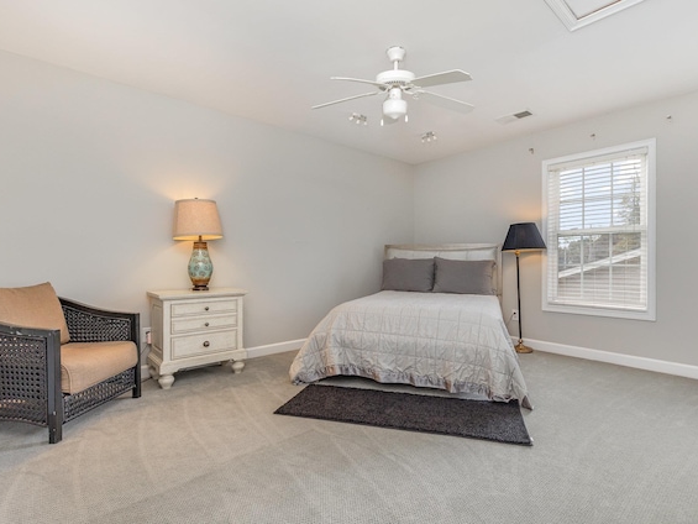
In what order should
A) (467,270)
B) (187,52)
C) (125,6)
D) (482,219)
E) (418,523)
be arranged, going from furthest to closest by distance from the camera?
(482,219)
(467,270)
(187,52)
(125,6)
(418,523)

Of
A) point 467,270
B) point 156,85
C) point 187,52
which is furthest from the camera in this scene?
point 467,270

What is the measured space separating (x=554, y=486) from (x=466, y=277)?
2479 mm

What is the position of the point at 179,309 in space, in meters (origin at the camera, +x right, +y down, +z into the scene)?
(-1.38, 0.39, 3.12)

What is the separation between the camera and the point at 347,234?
194 inches

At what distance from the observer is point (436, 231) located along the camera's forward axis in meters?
5.43

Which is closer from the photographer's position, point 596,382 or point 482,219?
point 596,382

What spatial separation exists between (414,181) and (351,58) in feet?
10.5

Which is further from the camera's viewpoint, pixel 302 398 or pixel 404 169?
pixel 404 169

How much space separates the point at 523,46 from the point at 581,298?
2.71 meters

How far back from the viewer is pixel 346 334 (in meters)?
3.17

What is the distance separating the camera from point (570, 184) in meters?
4.05

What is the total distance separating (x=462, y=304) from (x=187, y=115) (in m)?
3.11

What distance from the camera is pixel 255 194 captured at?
4.08 meters

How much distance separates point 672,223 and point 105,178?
4994 mm

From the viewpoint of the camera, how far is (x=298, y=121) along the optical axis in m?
4.06

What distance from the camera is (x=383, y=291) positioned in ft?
14.2

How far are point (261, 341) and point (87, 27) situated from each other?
9.79ft

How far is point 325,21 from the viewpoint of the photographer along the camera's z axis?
2307 millimetres

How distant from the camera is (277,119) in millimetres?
4007

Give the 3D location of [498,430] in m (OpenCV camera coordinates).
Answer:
(0.91, 1.02, 2.23)

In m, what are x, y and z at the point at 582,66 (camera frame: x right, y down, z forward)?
(1.79, -1.50, 2.78)

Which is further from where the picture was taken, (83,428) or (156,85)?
(156,85)
